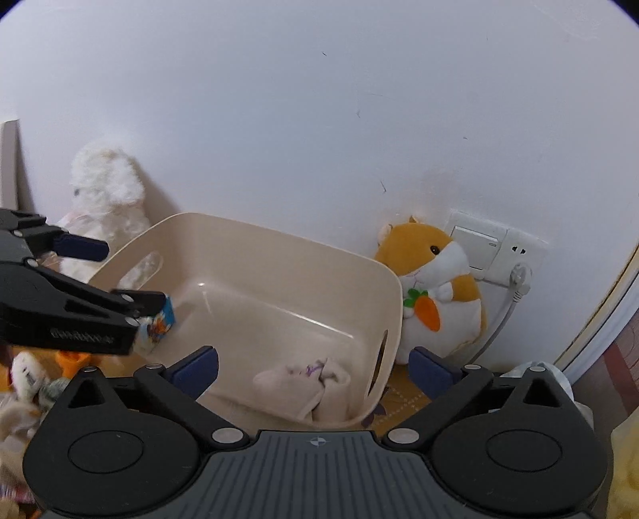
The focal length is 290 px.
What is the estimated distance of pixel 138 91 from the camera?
294 millimetres

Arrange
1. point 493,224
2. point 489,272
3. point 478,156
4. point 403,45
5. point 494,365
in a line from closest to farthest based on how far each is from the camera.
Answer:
1. point 403,45
2. point 478,156
3. point 493,224
4. point 489,272
5. point 494,365

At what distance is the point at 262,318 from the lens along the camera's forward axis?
38.5cm

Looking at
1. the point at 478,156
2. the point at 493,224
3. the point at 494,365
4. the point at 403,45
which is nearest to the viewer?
the point at 403,45

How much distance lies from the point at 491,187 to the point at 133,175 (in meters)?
0.44

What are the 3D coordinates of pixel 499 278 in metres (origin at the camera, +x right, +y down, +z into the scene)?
(0.262, -0.005, 0.376)

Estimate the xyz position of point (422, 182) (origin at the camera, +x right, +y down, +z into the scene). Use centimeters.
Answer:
(12.4, -11.7, 32.5)

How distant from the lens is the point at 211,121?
0.32 meters

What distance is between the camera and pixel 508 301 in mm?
398

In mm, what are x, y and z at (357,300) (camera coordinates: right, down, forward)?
(48, 22, 355)

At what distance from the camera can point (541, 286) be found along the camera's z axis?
371 mm

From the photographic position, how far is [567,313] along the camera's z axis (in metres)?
0.39

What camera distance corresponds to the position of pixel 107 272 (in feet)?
0.87

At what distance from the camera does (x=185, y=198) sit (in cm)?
39.1

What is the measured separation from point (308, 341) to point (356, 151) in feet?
0.77

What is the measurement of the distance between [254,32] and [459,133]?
0.846ft

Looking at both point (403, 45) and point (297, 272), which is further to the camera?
point (297, 272)

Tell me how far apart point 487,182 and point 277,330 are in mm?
320

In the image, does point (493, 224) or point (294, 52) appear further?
point (493, 224)

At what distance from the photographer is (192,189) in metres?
0.38

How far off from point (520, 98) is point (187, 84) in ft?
1.30

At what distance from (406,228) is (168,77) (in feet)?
1.17

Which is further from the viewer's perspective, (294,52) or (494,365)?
(494,365)
